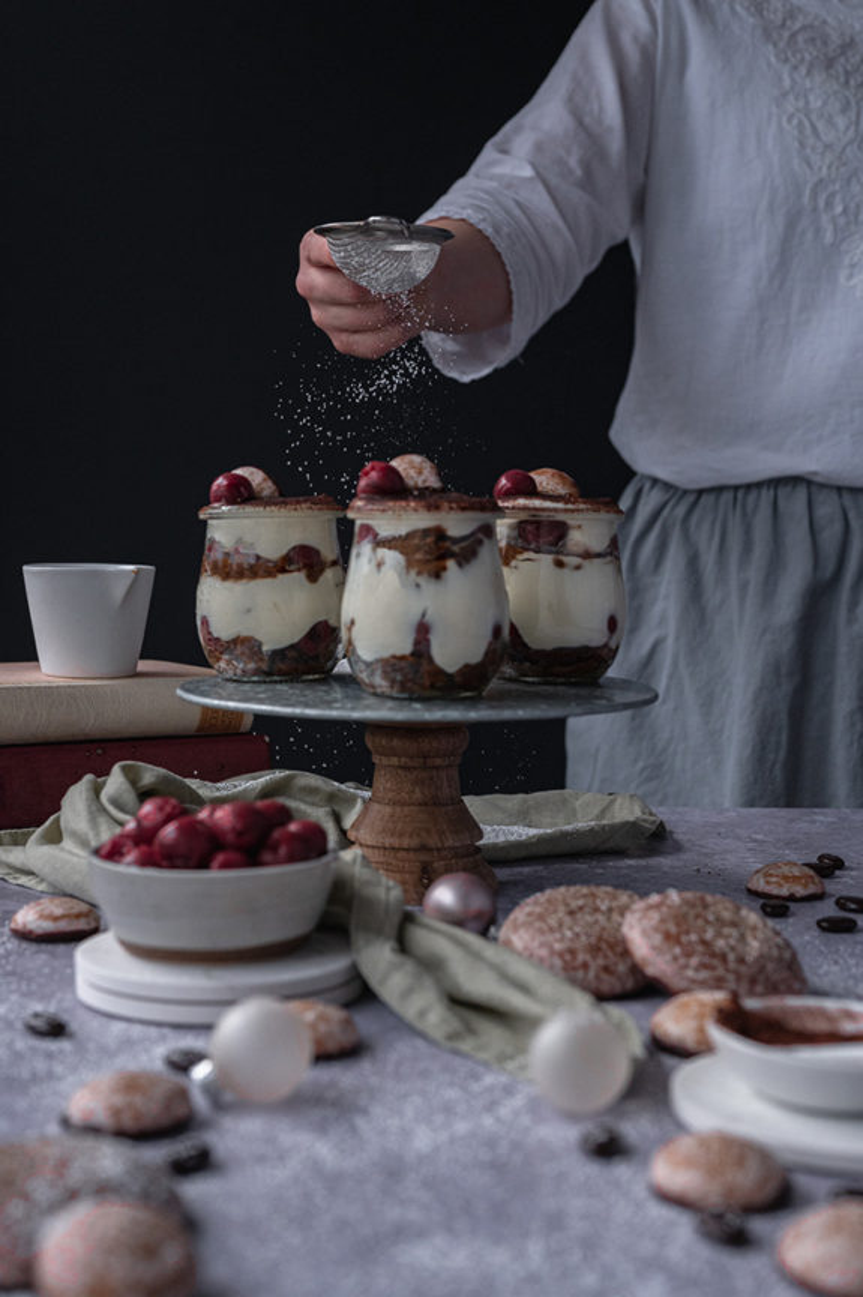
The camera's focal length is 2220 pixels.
Question: Is the tiramisu dessert at pixel column 420, row 584 more than 50 mm in width? (yes/no)
Answer: yes

Question: Length of the white ceramic bowl at pixel column 212, row 905?
Answer: ~107 mm

Question: Sanity check: how long is the cake stand at pixel column 416, row 754 really?
Answer: ~276 mm

Question: I'd like the distance from the camera to the cookie on table at pixel column 710, row 946.
Answer: ~1081 mm

Question: When you look at this photo, can you tell me which of the two, the cake stand at pixel column 416, row 754 or the white ceramic bowl at pixel column 212, row 905, is positioned farther away from the camera that took it?
Answer: the cake stand

